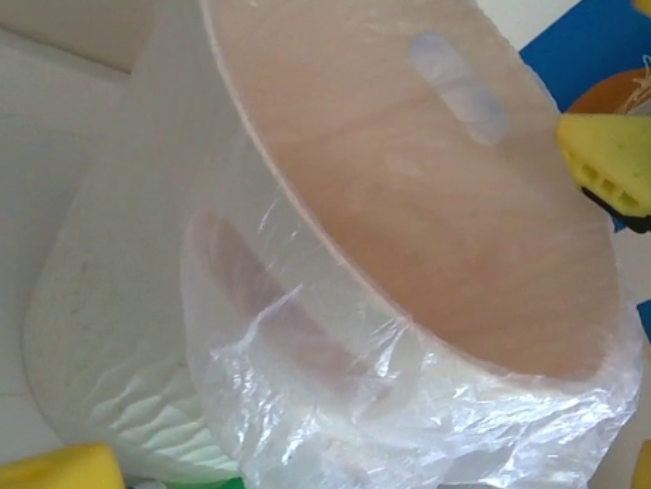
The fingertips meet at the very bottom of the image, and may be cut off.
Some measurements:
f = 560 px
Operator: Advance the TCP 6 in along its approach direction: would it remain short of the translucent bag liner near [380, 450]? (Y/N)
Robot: N
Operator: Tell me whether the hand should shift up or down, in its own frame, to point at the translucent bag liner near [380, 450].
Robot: down
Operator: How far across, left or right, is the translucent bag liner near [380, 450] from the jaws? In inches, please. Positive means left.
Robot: -0.1
